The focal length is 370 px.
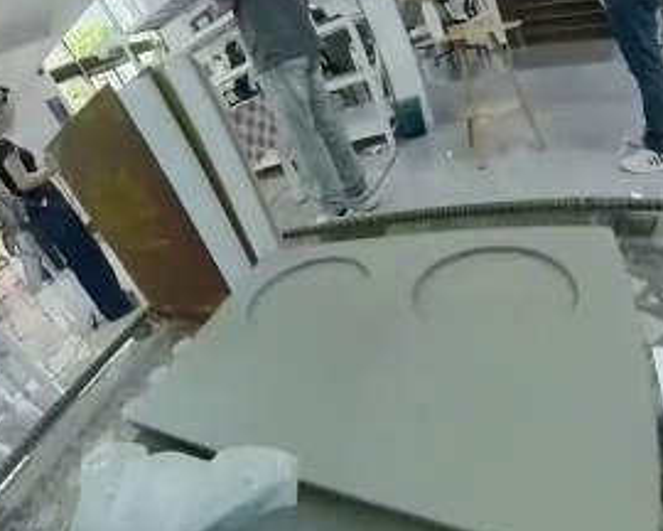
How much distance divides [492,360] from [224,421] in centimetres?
11.8

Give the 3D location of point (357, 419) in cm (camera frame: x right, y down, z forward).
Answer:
(1.2, 5.9, 14.1)

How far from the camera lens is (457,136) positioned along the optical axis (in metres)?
2.852

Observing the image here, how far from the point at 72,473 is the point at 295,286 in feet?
0.790

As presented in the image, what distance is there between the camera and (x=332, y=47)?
10.710 ft

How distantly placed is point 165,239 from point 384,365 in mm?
228

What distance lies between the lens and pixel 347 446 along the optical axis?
0.131 meters

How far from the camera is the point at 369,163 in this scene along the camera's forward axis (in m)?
2.885

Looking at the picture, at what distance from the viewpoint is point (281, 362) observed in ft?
0.598

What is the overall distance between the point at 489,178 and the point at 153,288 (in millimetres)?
2082

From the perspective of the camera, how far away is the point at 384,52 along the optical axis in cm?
303.0

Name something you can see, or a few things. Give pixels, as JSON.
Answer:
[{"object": "white tissue-like wad", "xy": [163, 495]}]

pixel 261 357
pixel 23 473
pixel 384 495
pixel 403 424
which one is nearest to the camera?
pixel 384 495

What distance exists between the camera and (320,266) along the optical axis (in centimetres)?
25.8

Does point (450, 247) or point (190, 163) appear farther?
point (190, 163)

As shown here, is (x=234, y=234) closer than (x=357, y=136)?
Yes

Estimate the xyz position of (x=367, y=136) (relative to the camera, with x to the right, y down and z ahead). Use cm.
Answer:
(29.1, -97.7, 299.9)

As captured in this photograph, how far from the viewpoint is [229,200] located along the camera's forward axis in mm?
319
